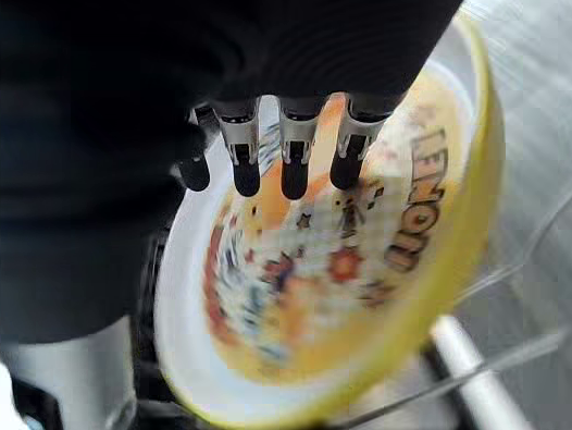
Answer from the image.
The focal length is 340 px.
depth to the spot at x=571, y=303 = 241mm
nearest to cam (the spot at x=203, y=210|the spot at x=313, y=211) = The spot at x=313, y=211
camera-nearest of the spot at x=111, y=277 and the spot at x=264, y=217 = The spot at x=111, y=277
farther from viewpoint the spot at x=403, y=292 vs the spot at x=176, y=272 = The spot at x=176, y=272
distance the spot at x=403, y=292 to the spot at x=571, y=303 = 175mm
the spot at x=111, y=277 → the spot at x=264, y=217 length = 152mm
